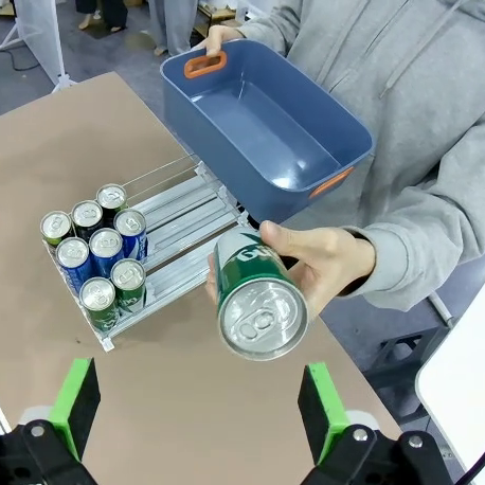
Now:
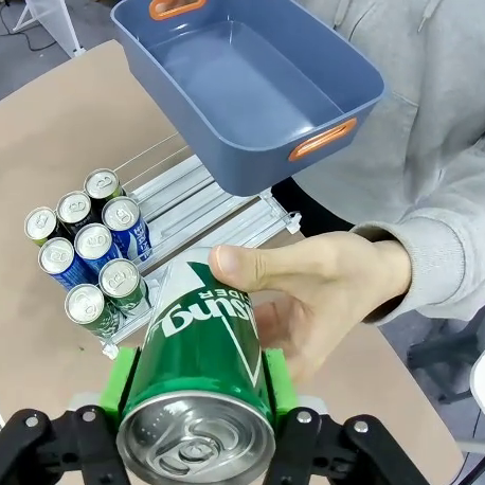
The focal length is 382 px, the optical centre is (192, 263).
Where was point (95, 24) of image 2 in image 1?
[77, 51]
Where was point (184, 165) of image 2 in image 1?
[176, 191]
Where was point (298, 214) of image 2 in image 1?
hidden
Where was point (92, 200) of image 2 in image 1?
[103, 209]
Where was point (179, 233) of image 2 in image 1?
[169, 247]
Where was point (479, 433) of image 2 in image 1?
hidden
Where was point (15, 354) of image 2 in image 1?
[14, 344]
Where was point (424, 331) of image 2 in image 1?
[370, 360]
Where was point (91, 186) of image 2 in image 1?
[102, 198]
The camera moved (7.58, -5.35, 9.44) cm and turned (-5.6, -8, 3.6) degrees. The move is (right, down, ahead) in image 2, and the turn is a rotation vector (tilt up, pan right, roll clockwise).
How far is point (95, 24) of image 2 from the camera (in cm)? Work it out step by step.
Same point in image 1: (77, 51)
Lens distortion: too large to triangulate
Depth ≈ 211.5 cm
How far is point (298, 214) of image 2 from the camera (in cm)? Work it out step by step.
Same point in image 1: hidden, so can't triangulate
Depth ≈ 63.7 cm
